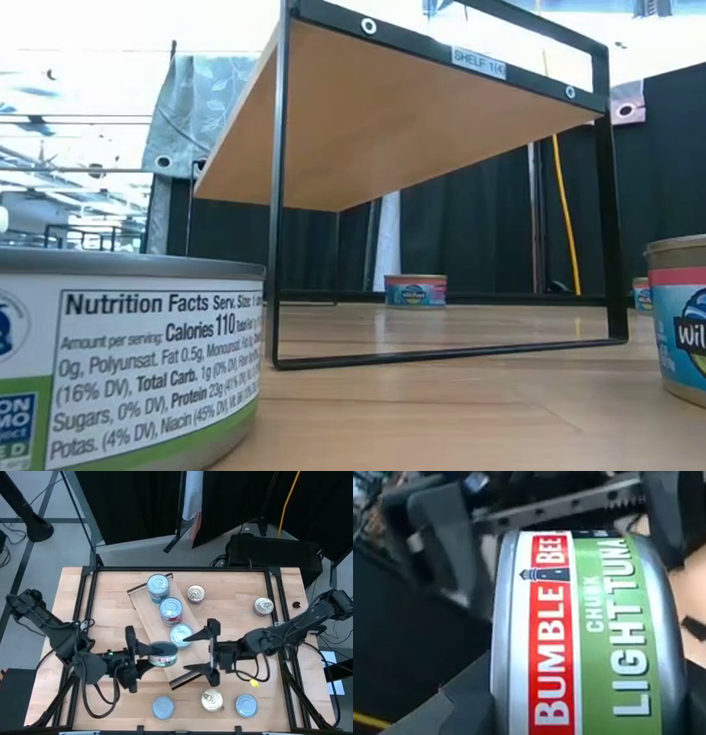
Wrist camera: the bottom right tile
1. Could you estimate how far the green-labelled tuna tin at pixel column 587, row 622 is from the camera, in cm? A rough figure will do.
Maybe 9 centimeters.
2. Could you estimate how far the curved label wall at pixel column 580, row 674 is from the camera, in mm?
The curved label wall at pixel column 580, row 674 sits about 80 millimeters away.
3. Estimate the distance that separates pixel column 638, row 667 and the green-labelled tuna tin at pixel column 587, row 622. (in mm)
My estimate is 13 millimeters.
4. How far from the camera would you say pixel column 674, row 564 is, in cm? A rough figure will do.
17 centimeters or so.
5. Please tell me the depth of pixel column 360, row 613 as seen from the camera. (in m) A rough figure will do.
I'd say 1.73 meters.
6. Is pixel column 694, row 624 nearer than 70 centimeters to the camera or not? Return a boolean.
true
